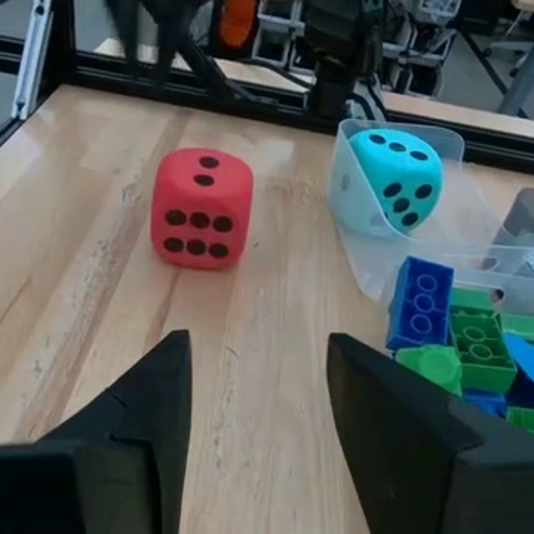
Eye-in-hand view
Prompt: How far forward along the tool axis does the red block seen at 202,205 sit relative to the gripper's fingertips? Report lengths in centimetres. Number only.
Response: 27.6

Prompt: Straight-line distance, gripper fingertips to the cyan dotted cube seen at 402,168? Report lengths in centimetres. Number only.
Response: 37.5

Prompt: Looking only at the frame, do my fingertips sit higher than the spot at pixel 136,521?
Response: yes

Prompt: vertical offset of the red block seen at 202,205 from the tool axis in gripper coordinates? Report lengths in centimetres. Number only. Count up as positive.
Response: -2.8

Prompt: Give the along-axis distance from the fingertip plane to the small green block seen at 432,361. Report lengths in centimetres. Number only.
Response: 13.1

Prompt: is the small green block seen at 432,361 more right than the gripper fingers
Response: yes

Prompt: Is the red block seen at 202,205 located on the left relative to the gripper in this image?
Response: yes

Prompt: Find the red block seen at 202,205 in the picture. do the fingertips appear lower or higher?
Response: lower

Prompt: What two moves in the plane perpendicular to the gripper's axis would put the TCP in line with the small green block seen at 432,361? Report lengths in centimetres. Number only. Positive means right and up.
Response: 10.6, -8.1

